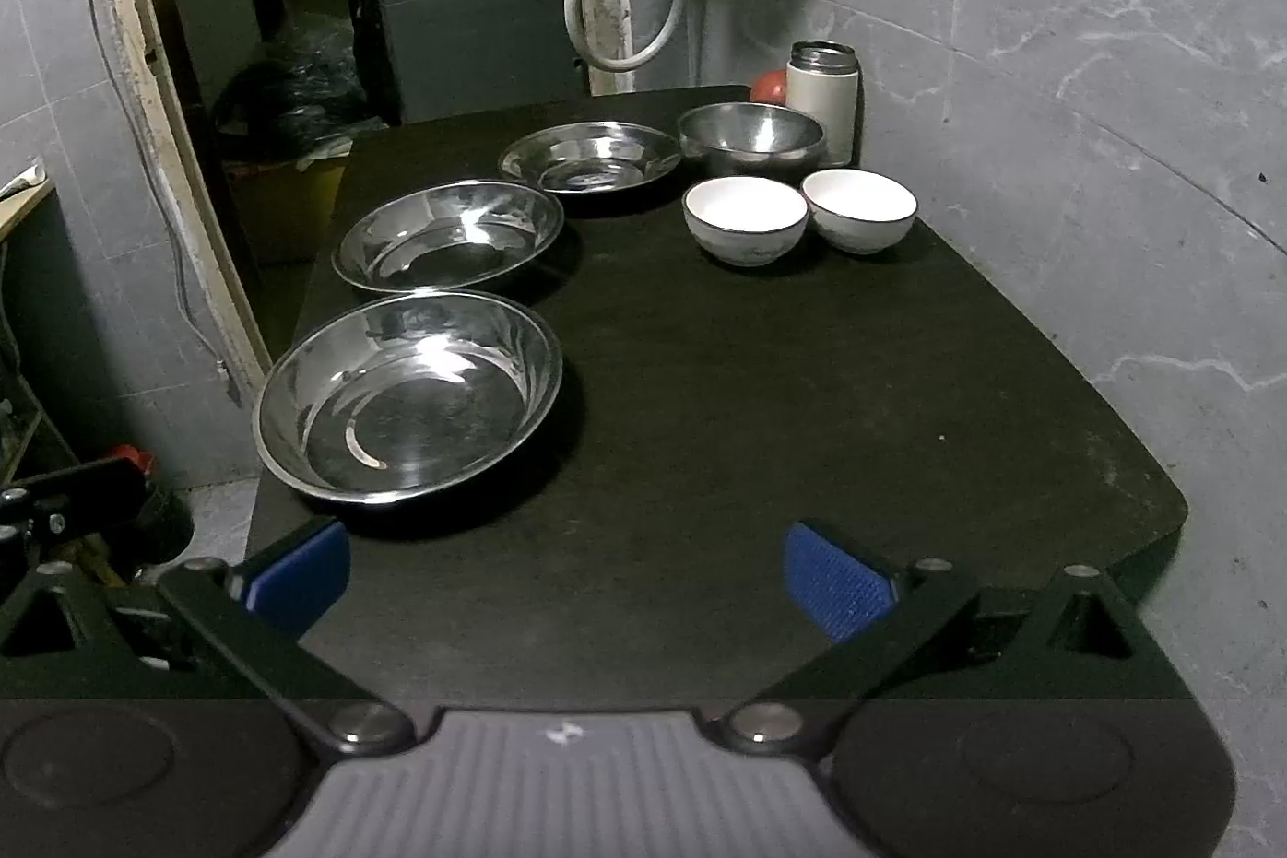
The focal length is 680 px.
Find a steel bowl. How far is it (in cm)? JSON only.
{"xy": [412, 390], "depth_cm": 37.7}
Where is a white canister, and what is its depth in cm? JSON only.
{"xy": [822, 87], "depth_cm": 51.8}
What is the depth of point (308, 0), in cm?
180.3
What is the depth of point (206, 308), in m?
1.102
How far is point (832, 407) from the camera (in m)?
0.338
